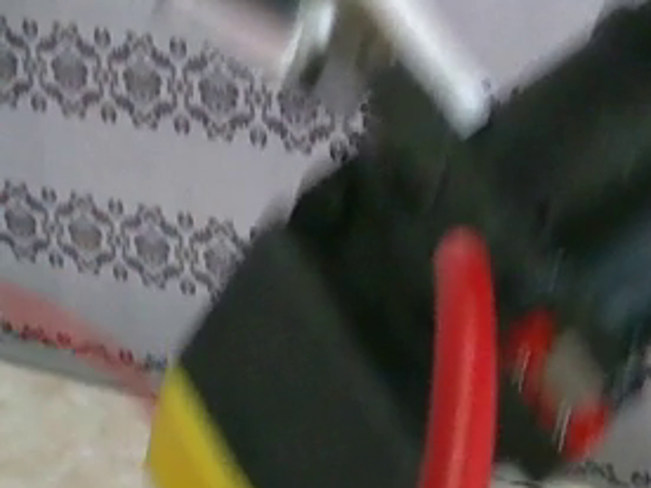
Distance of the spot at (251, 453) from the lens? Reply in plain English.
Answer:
The spot at (251, 453) has a depth from the camera of 16.7 cm.
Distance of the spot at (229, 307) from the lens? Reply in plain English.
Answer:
The spot at (229, 307) has a depth from the camera of 17.0 cm.
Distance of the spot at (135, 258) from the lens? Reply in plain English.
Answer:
The spot at (135, 258) has a depth from the camera of 73.2 cm.
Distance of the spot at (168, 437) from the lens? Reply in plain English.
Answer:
The spot at (168, 437) has a depth from the camera of 18.0 cm.
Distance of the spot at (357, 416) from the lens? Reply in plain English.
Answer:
The spot at (357, 416) has a depth from the camera of 15.9 cm.
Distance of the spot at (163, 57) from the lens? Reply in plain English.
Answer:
The spot at (163, 57) has a depth from the camera of 64.9 cm.
